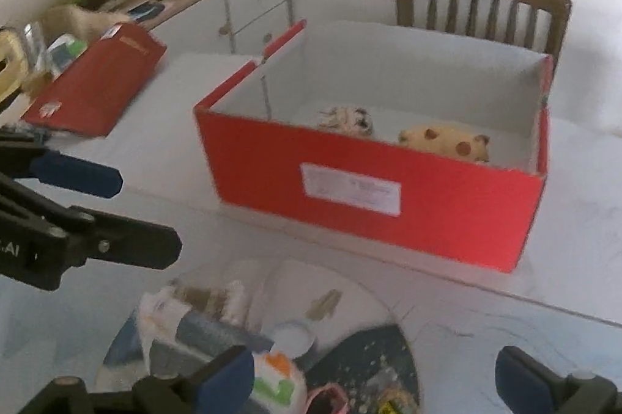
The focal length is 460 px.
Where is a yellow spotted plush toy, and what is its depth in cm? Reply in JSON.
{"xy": [447, 141], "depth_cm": 36.3}
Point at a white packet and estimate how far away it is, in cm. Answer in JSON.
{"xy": [277, 379], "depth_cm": 22.5}
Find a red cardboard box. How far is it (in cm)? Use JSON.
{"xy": [375, 195], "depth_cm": 34.4}
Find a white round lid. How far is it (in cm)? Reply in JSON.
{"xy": [295, 333], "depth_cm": 32.0}
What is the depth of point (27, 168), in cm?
18.3
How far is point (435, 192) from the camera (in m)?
0.32
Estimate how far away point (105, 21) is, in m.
0.68
